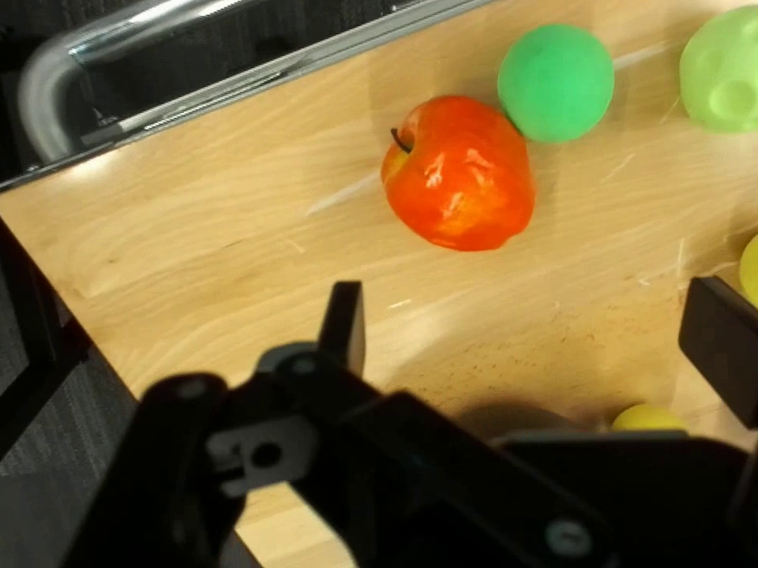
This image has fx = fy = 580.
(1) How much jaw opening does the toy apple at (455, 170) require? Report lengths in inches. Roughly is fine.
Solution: 3 inches
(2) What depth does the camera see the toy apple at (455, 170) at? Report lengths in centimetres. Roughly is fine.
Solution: 27 centimetres
